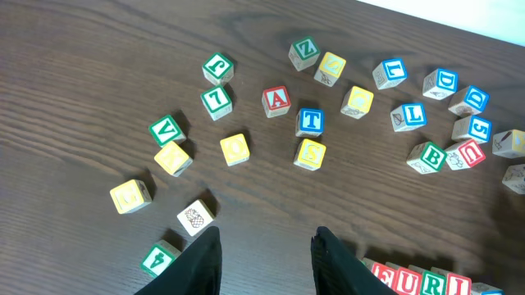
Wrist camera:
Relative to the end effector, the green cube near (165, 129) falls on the left.
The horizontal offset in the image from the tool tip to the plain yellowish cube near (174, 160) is 106 millimetres to the left.
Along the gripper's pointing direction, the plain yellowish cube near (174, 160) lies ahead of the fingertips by 205 millimetres.
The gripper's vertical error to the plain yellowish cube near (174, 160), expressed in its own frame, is 79 millimetres down.
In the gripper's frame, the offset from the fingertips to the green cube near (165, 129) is 119 millimetres to the left, 50 millimetres down and 226 millimetres forward.
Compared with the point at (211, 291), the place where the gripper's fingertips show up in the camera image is higher.
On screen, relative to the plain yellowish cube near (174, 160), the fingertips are lower.
